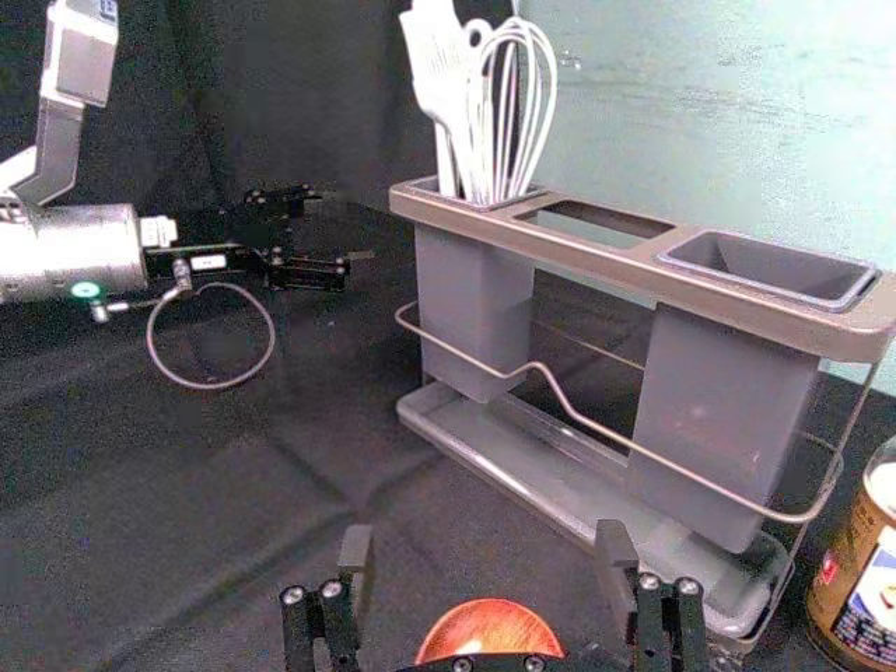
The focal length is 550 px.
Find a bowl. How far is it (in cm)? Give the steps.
Location: (490, 630)
Endpoints: (428, 632), (547, 625)
Size in pixels = √((547 − 428)² + (632 − 625)²) = 119 px
Actual size ≈ 5.0 cm
Distance from the camera = focal length × actual size ÷ size in pixels = 550 × 5.0 ÷ 119 = 23.1 cm
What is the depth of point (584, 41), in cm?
79.5
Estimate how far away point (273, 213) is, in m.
0.419
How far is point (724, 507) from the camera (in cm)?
23.3
